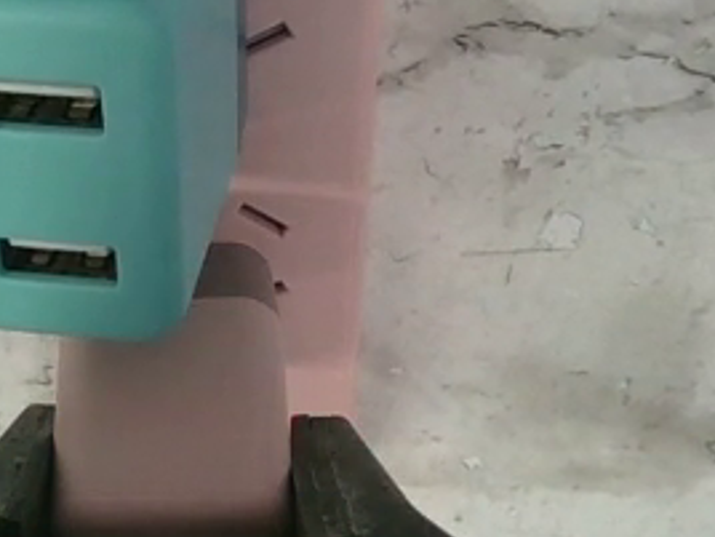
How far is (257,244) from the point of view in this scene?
0.168m

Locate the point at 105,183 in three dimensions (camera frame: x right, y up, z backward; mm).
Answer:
(-24, 8, -108)

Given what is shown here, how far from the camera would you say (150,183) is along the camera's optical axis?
0.353ft

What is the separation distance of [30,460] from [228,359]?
24mm

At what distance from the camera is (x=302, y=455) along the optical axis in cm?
12.8

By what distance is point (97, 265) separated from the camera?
118 mm

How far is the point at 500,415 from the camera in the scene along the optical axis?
22.6cm

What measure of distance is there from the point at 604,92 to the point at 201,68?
3.47 inches

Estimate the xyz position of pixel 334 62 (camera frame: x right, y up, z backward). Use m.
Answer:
(-0.003, 0.026, -0.150)

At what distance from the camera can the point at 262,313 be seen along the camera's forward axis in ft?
0.441

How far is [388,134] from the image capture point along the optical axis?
189 millimetres

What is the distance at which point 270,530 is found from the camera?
4.58 inches

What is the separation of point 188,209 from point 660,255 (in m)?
0.110

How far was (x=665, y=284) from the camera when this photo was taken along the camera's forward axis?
20.4 cm

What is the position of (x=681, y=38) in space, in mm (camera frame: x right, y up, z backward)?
(47, 34, -176)
